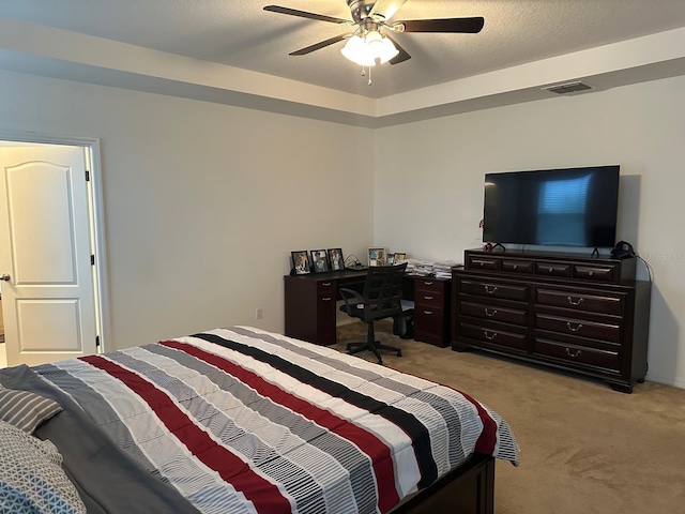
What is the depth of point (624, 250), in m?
3.844
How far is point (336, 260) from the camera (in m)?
5.477
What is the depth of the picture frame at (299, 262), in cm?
512.5
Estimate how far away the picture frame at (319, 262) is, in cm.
531.6
